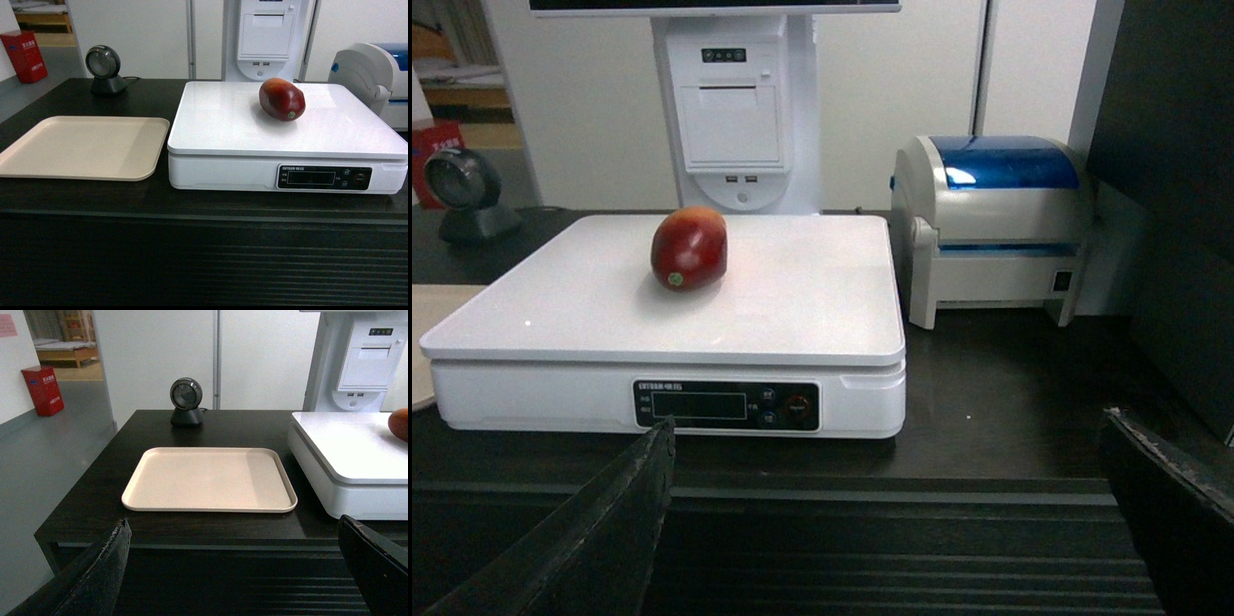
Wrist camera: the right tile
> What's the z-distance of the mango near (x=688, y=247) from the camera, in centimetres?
Estimated at 40.1 centimetres.
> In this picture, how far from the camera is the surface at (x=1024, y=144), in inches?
Maybe 20.7 inches.
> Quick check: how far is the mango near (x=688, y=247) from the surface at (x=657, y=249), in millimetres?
That's roughly 27 millimetres.
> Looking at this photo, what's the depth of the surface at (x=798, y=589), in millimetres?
It's roughly 426 millimetres from the lens.
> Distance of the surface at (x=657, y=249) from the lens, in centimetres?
40.6 centimetres from the camera.
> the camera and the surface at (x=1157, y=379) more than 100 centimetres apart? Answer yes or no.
no
